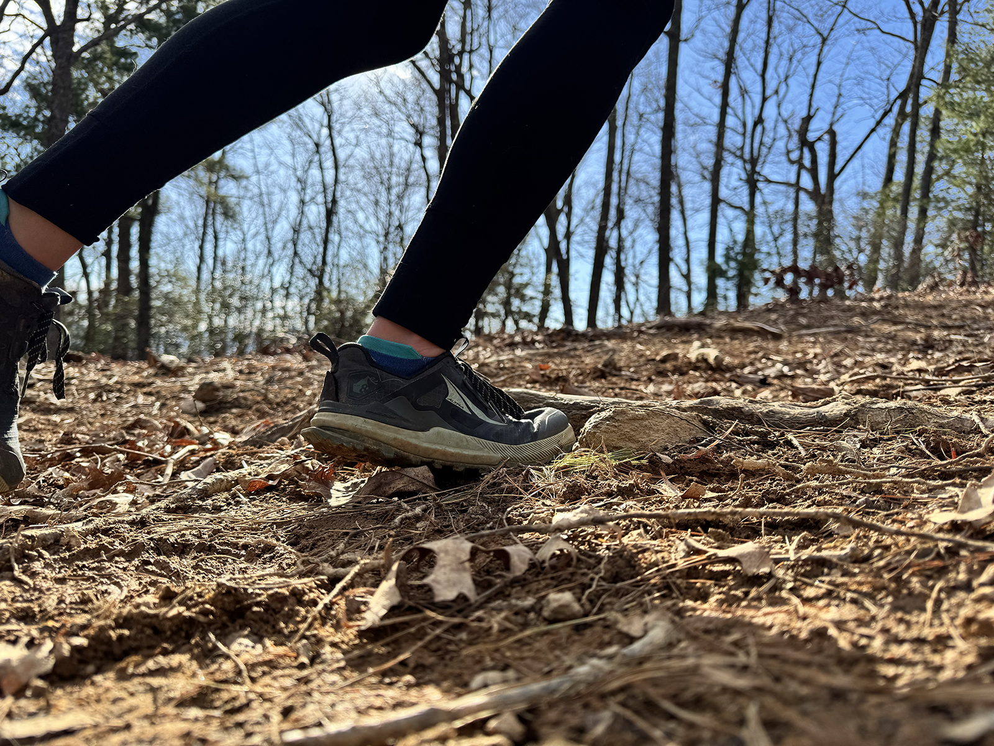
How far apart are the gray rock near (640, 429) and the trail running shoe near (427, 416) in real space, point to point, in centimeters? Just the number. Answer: 24.3
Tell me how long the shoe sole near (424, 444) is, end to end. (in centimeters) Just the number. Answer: 27.3
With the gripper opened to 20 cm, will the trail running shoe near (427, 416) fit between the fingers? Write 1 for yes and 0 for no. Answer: 1
